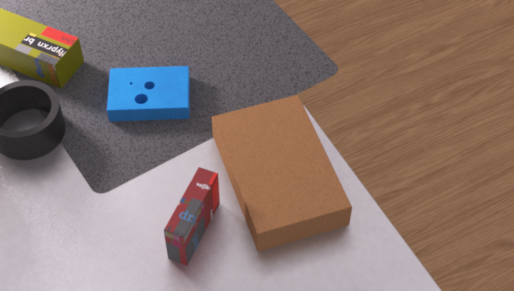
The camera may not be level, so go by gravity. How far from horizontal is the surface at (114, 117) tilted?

About 90 degrees

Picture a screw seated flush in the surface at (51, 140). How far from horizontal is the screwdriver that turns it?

About 0 degrees

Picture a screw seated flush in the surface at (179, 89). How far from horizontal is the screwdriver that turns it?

About 90 degrees

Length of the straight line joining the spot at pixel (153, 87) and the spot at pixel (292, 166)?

About 9.5 inches

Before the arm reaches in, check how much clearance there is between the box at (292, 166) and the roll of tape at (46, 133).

About 7.7 inches

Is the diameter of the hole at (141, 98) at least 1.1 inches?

No

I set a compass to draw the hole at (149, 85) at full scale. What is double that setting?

About 0.6 inches

